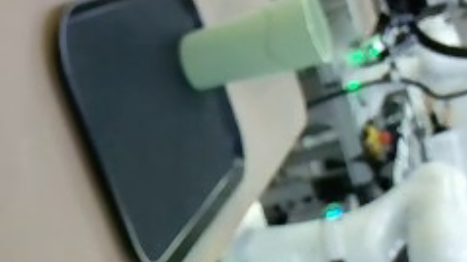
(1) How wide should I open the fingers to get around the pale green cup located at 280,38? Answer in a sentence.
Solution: To grasp the pale green cup located at 280,38, the gripper must open about 6.9 centimetres.
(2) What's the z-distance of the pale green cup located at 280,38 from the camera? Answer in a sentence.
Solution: The range from the camera to the pale green cup located at 280,38 is 76.2 centimetres.
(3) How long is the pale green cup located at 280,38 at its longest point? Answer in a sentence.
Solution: The length of the pale green cup located at 280,38 is about 17.0 centimetres.
